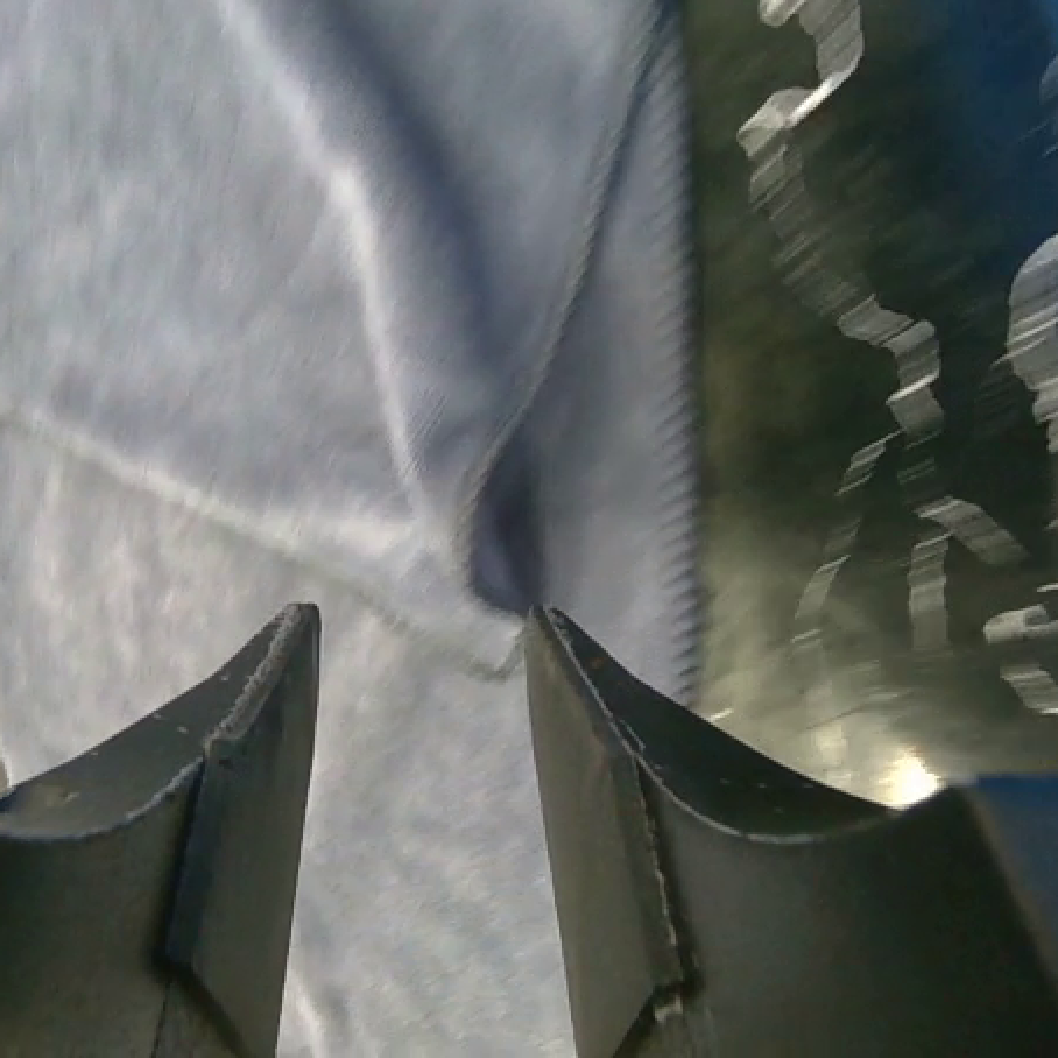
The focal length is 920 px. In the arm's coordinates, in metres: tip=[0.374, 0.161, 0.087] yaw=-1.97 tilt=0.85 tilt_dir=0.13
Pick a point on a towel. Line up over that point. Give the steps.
Towel: at (259, 243)
Going straight down, the gripper lands at: (588, 543)
Offset right in the picture ≈ -0.092 m
Offset up in the picture ≈ 0.074 m
Picture right, in the arm's axes = (cos(yaw), sin(yaw)) = (cos(-1.97), sin(-1.97)) = (-0.389, -0.921)
Picture up, in the arm's axes = (-sin(yaw), cos(yaw)) = (0.921, -0.389)
Move = offset right · picture right + offset up · picture up = -0.092 · (-0.389, -0.921) + 0.074 · (0.921, -0.389) = (0.104, 0.056) m
New position = tip + move = (0.374, 0.161) + (0.104, 0.056) = (0.478, 0.217) m
Distance to move = √(0.104² + 0.056²) = 0.118 m
Already lined up (within 0.02 m)? 0.118 ≥ 0.02, so no
